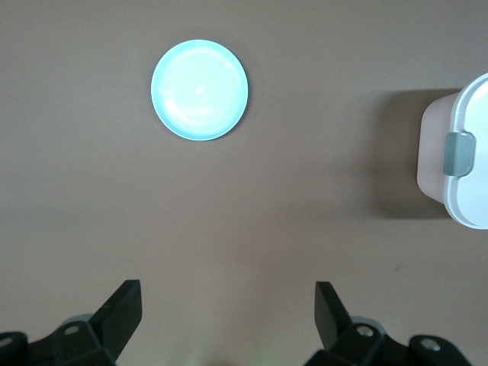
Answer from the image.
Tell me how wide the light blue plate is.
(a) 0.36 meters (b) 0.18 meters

(b) 0.18 meters

